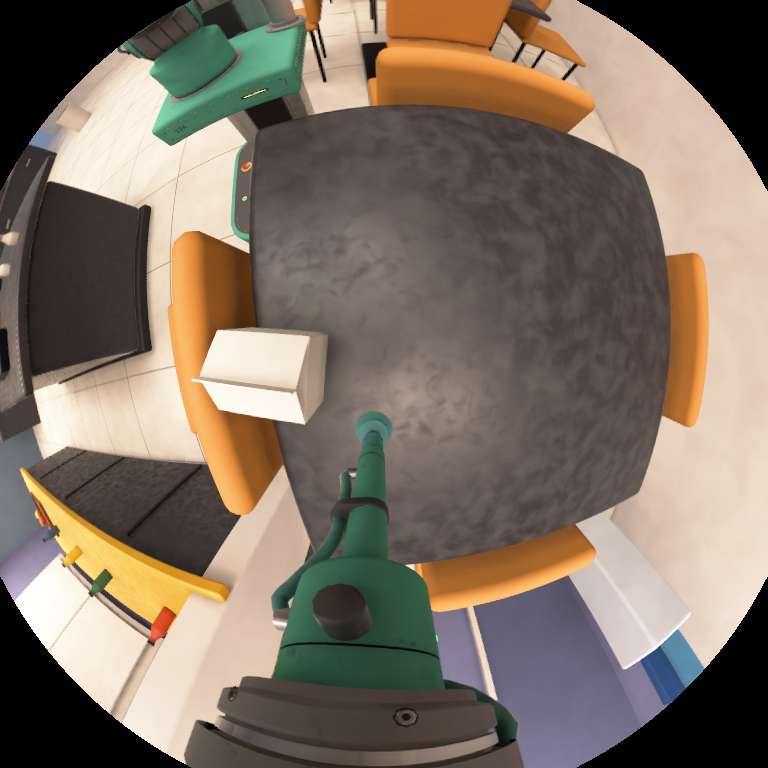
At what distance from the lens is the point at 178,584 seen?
1.429 feet

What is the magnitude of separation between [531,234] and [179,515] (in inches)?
57.20

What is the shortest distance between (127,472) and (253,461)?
68.06 inches

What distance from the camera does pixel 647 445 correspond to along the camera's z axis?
1.308 feet

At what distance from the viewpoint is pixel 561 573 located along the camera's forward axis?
1.225 feet

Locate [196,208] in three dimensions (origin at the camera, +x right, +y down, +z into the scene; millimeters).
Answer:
(-1025, -960, 917)

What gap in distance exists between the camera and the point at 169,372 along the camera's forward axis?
1.129m

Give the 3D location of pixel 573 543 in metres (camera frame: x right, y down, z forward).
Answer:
(0.463, 0.390, 0.426)

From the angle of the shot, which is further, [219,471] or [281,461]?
[281,461]

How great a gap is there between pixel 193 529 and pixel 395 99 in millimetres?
1408

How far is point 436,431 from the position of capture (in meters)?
0.379

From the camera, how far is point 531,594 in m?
1.331

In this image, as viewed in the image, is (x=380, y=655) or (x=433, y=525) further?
(x=433, y=525)

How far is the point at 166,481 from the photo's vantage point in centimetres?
102.0

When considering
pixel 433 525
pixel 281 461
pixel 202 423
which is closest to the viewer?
pixel 202 423

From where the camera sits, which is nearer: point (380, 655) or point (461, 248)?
point (380, 655)

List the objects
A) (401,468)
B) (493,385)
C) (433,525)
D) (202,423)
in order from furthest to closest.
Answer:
1. (433,525)
2. (401,468)
3. (493,385)
4. (202,423)

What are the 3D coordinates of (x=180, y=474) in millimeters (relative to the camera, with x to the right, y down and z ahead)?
(-1177, 523, 1107)

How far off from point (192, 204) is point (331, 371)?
1499 millimetres

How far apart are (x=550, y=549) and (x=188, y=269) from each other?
0.864 m

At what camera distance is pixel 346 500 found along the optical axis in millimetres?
110

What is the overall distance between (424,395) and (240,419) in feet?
0.903

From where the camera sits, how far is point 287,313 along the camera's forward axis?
0.339 m
